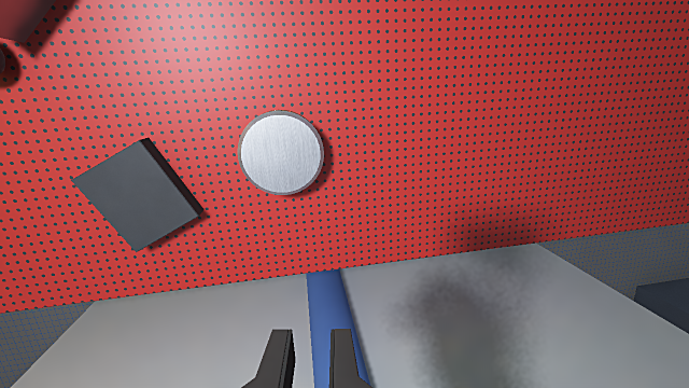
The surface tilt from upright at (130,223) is 90°.
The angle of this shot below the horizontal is 71°.
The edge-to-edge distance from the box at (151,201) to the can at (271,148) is 6.6 centimetres.
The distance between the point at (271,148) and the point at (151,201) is 13.4 centimetres.
